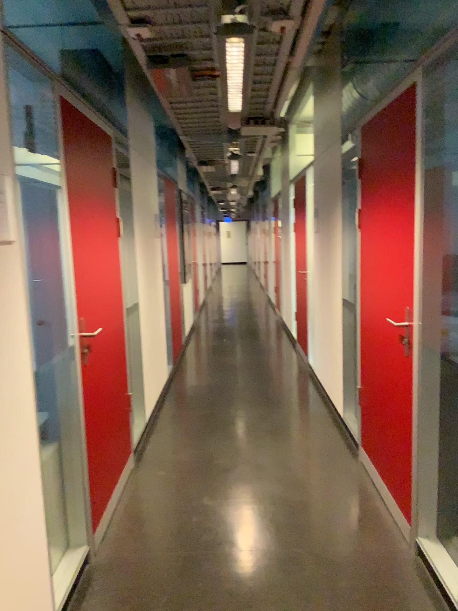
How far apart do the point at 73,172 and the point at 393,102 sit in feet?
5.01

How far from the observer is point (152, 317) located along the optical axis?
176 inches

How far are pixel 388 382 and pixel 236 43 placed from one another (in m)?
1.79

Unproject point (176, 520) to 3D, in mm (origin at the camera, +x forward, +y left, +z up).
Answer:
(2658, 271, -1164)

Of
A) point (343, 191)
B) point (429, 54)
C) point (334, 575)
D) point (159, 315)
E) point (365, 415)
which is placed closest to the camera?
point (429, 54)

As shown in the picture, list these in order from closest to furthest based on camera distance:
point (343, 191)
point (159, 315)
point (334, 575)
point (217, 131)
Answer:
point (334, 575) < point (343, 191) < point (217, 131) < point (159, 315)

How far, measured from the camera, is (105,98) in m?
3.48

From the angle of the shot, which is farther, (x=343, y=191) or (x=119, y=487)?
(x=343, y=191)

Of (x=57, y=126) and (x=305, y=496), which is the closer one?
(x=57, y=126)

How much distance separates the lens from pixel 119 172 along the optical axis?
132 inches

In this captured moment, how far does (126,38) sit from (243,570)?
95.4 inches

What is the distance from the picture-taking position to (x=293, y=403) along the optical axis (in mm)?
4418

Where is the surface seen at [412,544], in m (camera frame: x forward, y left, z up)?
(2.31, -0.85, -1.12)

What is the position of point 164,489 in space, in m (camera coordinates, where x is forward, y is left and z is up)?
(2.99, 0.38, -1.13)

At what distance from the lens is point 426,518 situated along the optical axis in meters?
2.27

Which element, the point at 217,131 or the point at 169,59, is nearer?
the point at 169,59

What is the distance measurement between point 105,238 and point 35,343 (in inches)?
32.3

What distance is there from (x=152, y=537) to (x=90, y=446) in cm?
56

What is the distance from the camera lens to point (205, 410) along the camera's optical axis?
14.3 ft

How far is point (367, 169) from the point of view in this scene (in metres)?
2.84

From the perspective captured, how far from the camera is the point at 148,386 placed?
13.7 ft

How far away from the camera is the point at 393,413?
2580mm

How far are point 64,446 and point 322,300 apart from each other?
253 cm
